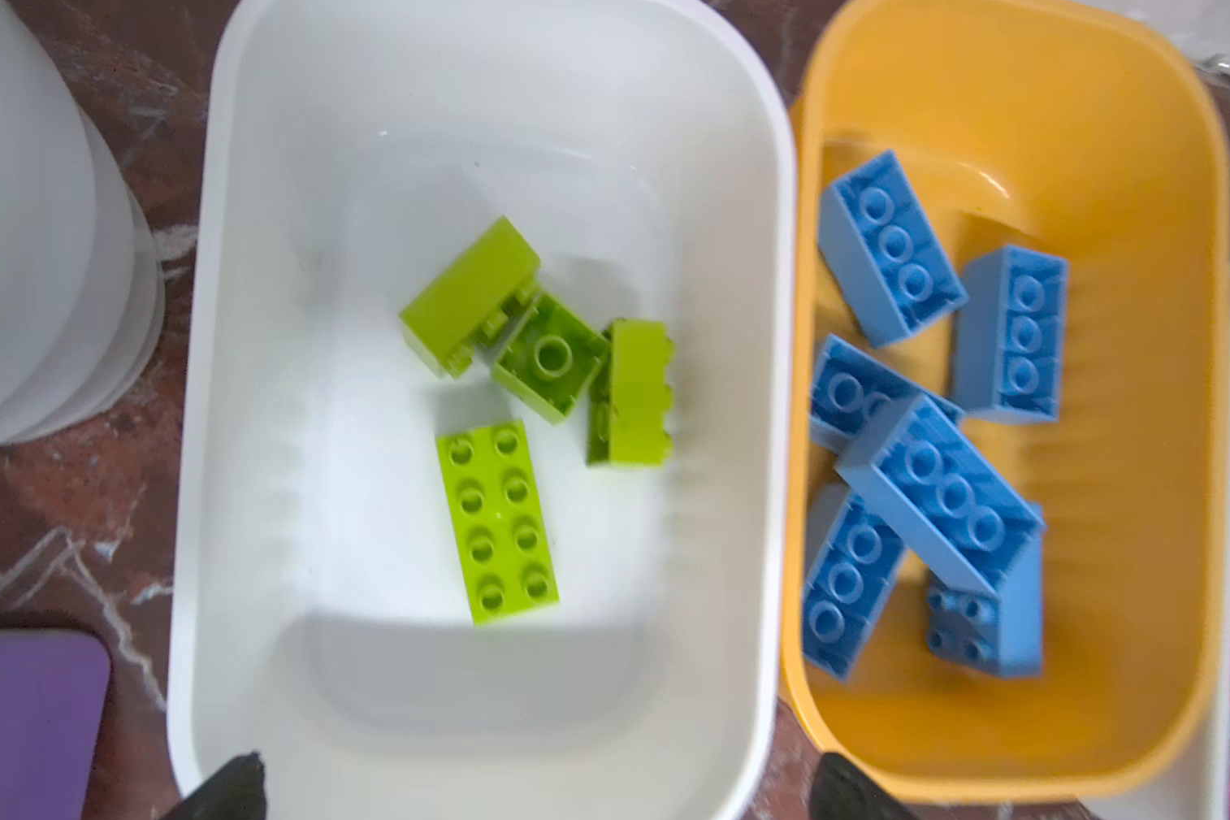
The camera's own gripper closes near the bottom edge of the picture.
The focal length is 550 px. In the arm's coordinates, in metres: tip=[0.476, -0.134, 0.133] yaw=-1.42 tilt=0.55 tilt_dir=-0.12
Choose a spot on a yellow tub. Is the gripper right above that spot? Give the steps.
Yellow tub: pixel (1151, 372)
Where the gripper would land: (481, 641)
Offset right in the image ≈ 0.246 m
Offset up in the image ≈ 0.093 m
Image right, in the arm's axes = (cos(yaw), sin(yaw)) = (cos(-1.42), sin(-1.42)) = (0.150, -0.989)
Image up, in the arm's axes = (-sin(yaw), cos(yaw)) = (0.989, 0.150)
Move = offset right · image right + offset up · image up = 0.246 · (0.150, -0.989) + 0.093 · (0.989, 0.150) = (0.129, -0.229) m
Goal = tip + move = (0.476, -0.134) + (0.129, -0.229) = (0.605, -0.363) m
Distance to move = √(0.129² + (-0.229)²) = 0.263 m
Lined up (within 0.02 m)? 0.263 ≥ 0.02, so no
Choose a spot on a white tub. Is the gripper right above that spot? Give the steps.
White tub: pixel (351, 245)
Where the gripper would land: (481, 641)
Offset right in the image ≈ -0.050 m
Offset up in the image ≈ 0.139 m
Image right, in the arm's axes = (cos(yaw), sin(yaw)) = (cos(-1.42), sin(-1.42)) = (0.150, -0.989)
Image up, in the arm's axes = (-sin(yaw), cos(yaw)) = (0.989, 0.150)
Move = offset right · image right + offset up · image up = -0.050 · (0.150, -0.989) + 0.139 · (0.989, 0.150) = (0.130, 0.070) m
Goal = tip + move = (0.476, -0.134) + (0.130, 0.070) = (0.606, -0.064) m
Distance to move = √(0.130² + 0.070²) = 0.148 m
Lined up (within 0.02 m)? 0.148 ≥ 0.02, so no
